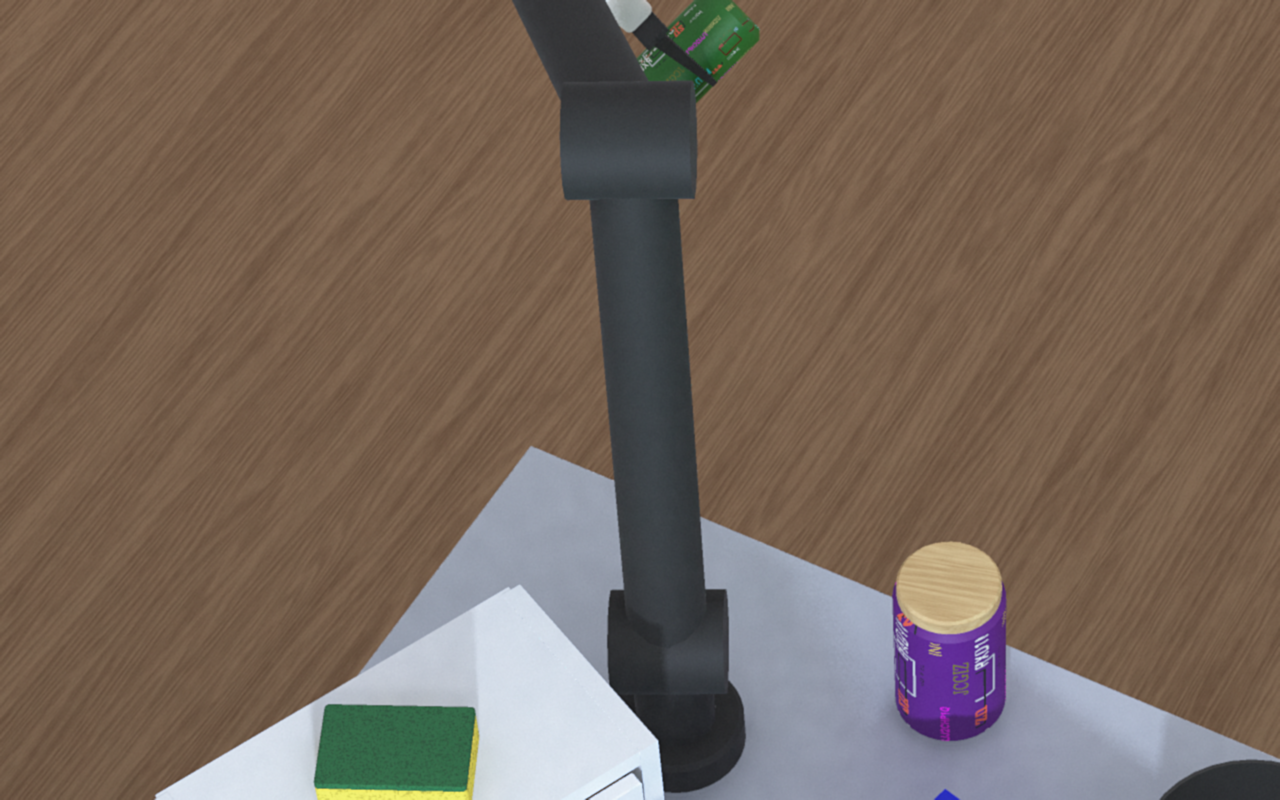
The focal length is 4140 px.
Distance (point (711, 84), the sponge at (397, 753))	2.4 ft
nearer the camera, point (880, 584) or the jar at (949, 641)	the jar at (949, 641)
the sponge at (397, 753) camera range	9.5 ft
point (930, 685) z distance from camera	10.3 ft
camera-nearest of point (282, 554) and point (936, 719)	point (936, 719)
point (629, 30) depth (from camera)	10.7 ft
